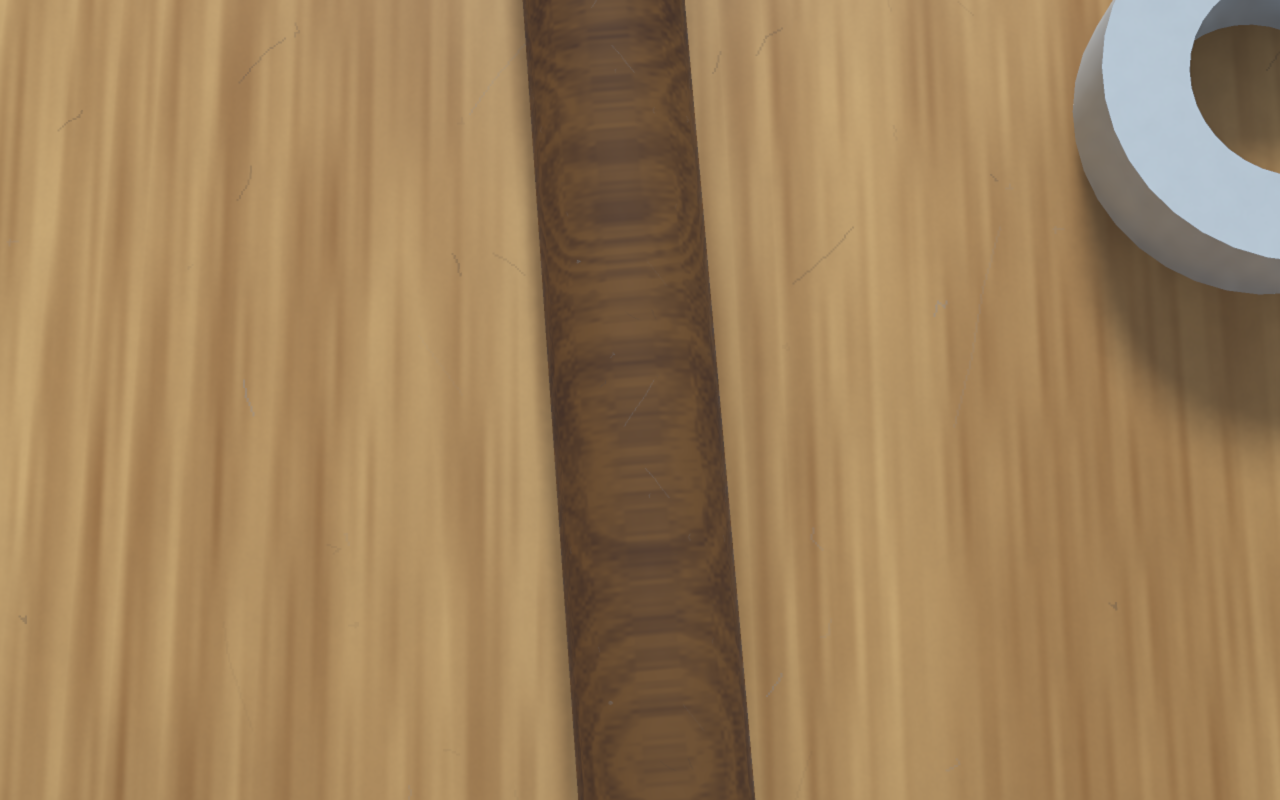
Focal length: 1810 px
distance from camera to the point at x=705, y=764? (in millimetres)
From the lens, the point at x=705, y=764 is about 246 mm away.
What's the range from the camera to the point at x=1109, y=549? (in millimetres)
The camera sees the point at x=1109, y=549 at a depth of 276 mm.
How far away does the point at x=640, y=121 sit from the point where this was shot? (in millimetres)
In this image, the depth of the point at x=640, y=121 is roughly 263 mm.
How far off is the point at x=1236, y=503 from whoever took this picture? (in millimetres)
The point at x=1236, y=503 has a depth from the camera of 277 mm.
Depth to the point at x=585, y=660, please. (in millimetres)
From where the picture was taken, the point at x=585, y=660 is about 253 mm away.
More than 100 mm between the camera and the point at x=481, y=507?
yes
